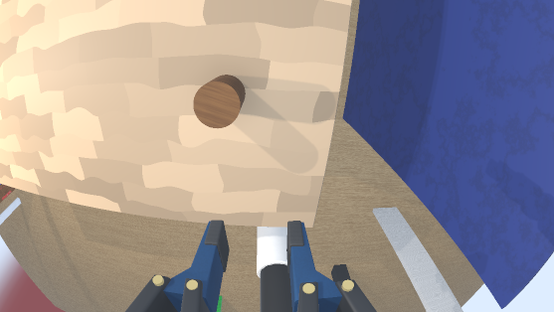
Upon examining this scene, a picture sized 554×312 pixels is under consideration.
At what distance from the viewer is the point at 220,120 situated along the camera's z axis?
0.266m

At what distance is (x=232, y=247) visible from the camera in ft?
5.496

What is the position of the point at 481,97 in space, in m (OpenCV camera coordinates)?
(0.439, -0.126, 0.353)

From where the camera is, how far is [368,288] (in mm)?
2104

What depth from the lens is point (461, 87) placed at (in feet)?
1.365

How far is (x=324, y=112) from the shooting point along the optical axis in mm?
343

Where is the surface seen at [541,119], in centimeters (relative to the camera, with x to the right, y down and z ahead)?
(44.7, -6.3, 20.5)

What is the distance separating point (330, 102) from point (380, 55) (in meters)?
0.676

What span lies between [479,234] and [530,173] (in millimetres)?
173

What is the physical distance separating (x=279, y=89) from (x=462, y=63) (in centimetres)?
46.1

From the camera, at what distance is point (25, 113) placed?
294 mm

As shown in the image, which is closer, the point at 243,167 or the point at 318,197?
the point at 243,167

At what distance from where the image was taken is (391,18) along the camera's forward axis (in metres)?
0.707

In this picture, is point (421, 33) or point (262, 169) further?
point (421, 33)

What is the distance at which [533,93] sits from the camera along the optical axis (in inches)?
8.55

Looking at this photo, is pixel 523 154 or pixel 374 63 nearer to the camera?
pixel 523 154

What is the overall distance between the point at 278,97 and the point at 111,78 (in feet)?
0.899
